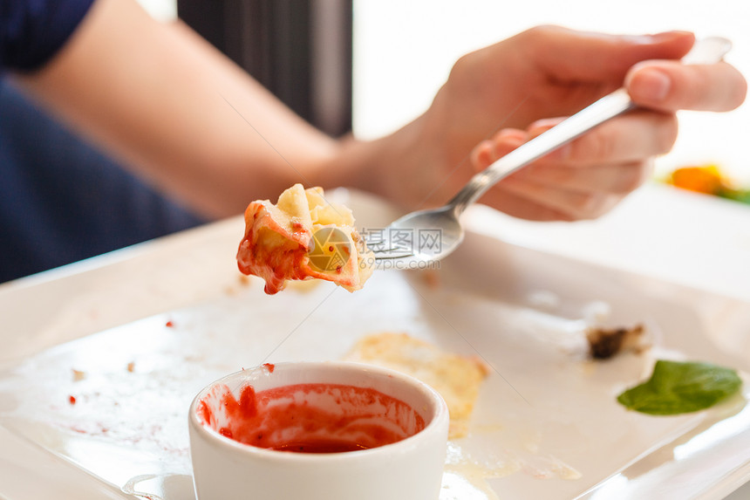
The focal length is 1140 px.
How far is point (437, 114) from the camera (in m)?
0.494
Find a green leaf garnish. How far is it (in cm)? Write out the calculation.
Location: (681, 388)
Opposite edges: (617, 400), (739, 378)
Apparent size = √((739 - 617)² + (400 - 378)²) = 124 px
True size ≈ 4.2 cm
Distance from the camera = focal length · true size / apparent size = 1140 · 4.2 / 124 = 38.6 cm
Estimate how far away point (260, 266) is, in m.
0.326
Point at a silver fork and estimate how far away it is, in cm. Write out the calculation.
Location: (444, 220)
Opposite edges: (376, 259), (719, 37)
Apparent size = √((719 - 376)² + (259 - 37)²) = 409 px
True size ≈ 14.4 cm
Distance from the camera = focal length · true size / apparent size = 1140 · 14.4 / 409 = 40.1 cm
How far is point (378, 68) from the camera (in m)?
0.958
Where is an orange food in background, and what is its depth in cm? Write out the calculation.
Location: (698, 179)
Opposite edges: (670, 176), (724, 182)
Apparent size = √((724 - 670)² + (182 - 176)²) = 54 px
True size ≈ 3.5 cm
Distance from the camera = focal length · true size / apparent size = 1140 · 3.5 / 54 = 73.9 cm
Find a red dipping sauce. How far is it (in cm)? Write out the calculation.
Location: (309, 417)
Opposite edges: (197, 412), (424, 422)
Apparent size = √((424 - 197)² + (422 - 412)²) = 227 px
True size ≈ 6.6 cm
Distance from the camera = focal length · true size / apparent size = 1140 · 6.6 / 227 = 33.1 cm
